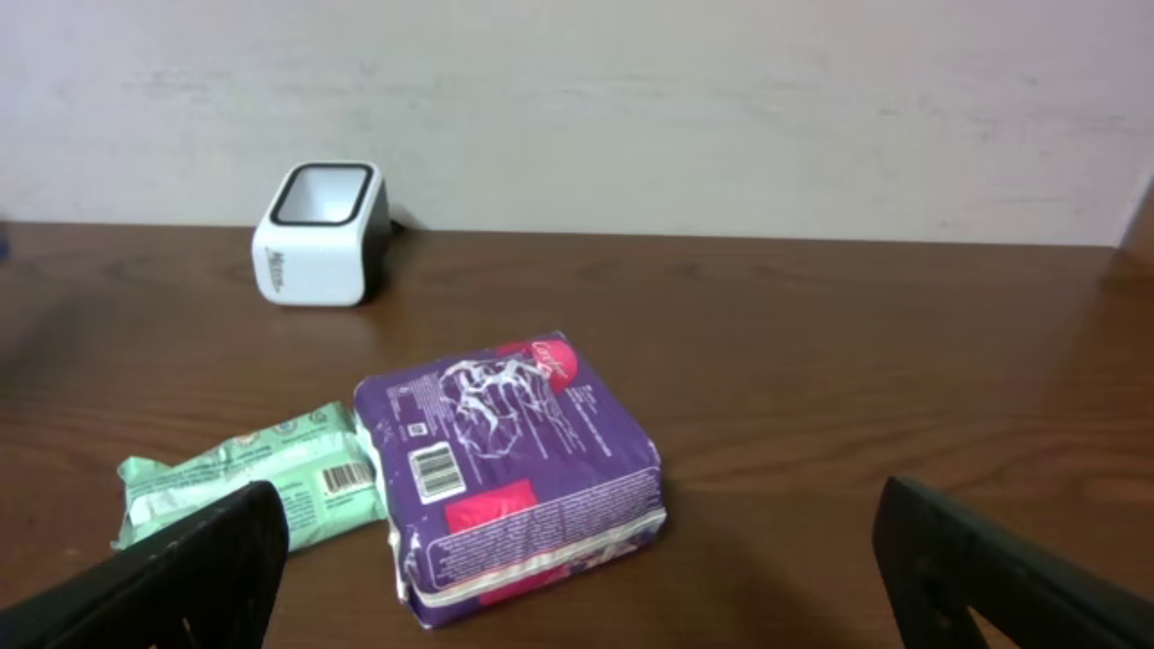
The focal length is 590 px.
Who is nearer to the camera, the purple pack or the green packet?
purple pack
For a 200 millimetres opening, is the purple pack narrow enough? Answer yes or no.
yes
